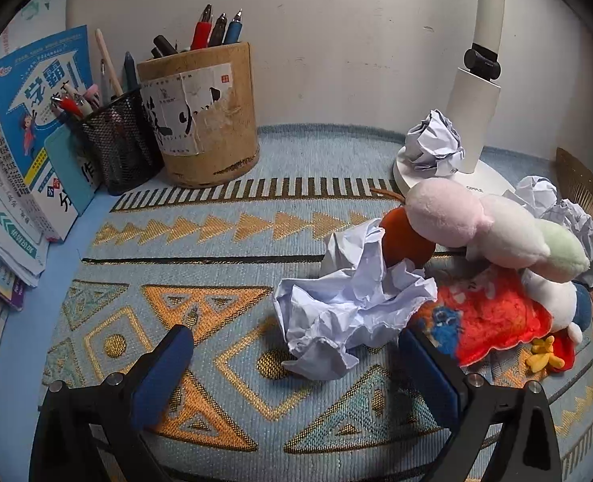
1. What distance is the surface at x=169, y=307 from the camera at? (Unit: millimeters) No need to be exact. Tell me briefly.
About 172 millimetres from the camera.
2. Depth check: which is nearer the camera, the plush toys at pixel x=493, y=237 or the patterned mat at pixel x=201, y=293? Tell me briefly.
The plush toys is nearer the lens.
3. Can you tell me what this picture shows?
A gripper reaches over a desk covered with a blue-grey patterned cloth, where crumpled white paper, soft toys, pen holders and some books or papers are lying around.
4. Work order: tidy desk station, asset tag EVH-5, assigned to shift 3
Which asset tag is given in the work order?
The asset tag in the work order is EVH-5.
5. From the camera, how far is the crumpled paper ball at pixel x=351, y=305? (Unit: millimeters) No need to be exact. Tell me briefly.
Its depth is about 136 millimetres.
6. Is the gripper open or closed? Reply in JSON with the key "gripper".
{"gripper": "open"}
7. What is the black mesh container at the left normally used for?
It is normally used for holding pens, pencils and similar stationery.
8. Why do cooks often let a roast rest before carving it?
Resting helps the meat hold on to its juices when it is cut.
